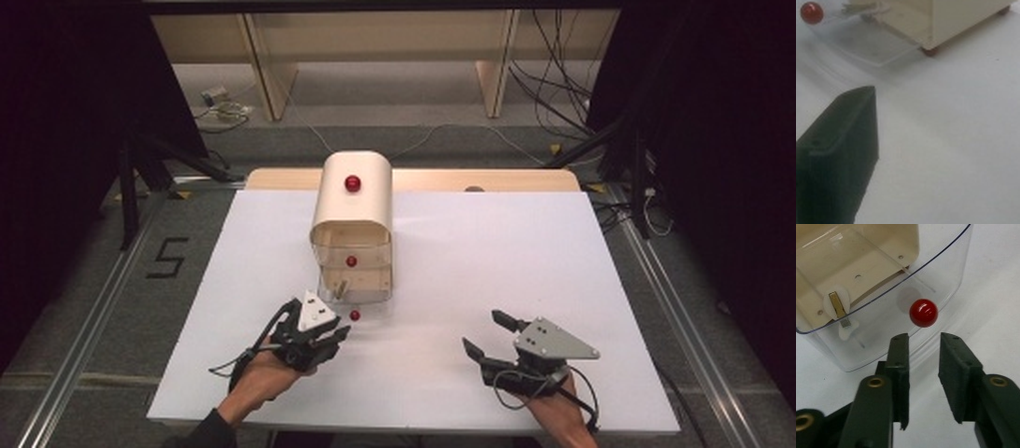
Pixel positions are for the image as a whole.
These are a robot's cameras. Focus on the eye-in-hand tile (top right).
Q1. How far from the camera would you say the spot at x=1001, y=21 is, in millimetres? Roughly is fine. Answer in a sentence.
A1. The spot at x=1001, y=21 lies at roughly 351 mm from the camera.

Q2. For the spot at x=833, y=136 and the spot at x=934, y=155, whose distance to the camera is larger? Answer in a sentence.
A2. Of the spot at x=833, y=136 and the spot at x=934, y=155, the one sitting further away is the spot at x=934, y=155.

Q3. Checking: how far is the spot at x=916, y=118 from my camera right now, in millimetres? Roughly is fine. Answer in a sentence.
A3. The spot at x=916, y=118 lies at roughly 249 mm from the camera.

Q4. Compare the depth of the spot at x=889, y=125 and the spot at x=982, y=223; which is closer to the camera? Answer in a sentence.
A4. The spot at x=889, y=125 and the spot at x=982, y=223 differ in depth, and the closer of them is the spot at x=982, y=223.

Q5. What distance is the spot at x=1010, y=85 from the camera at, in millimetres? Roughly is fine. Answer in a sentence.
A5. The picture puts the spot at x=1010, y=85 at a depth of 274 mm.

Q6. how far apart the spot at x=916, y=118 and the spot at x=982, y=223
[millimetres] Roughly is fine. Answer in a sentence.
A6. Measured point to point, the spot at x=916, y=118 and the spot at x=982, y=223 are 91 mm apart.

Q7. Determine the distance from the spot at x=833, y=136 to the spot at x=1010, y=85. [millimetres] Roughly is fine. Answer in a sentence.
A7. Going straight from the spot at x=833, y=136 to the spot at x=1010, y=85 covers 231 mm.

